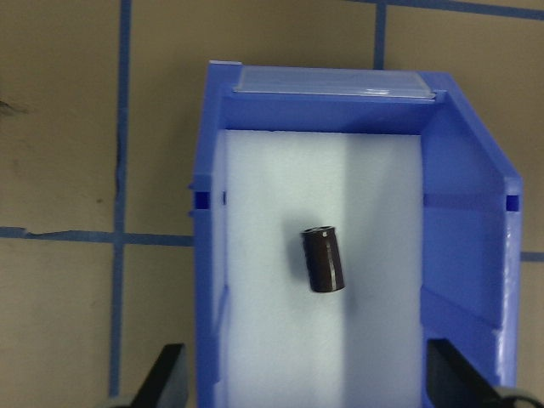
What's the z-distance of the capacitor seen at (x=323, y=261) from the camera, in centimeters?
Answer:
Somewhere near 33.4 centimeters.
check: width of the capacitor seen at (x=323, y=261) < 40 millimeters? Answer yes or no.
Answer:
Yes
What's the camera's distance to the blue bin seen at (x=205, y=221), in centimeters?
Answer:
Roughly 24.6 centimeters from the viewpoint.
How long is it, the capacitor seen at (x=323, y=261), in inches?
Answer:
It comes to about 2.2 inches.
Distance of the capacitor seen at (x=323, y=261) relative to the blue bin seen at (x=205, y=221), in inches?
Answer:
~5.0 inches
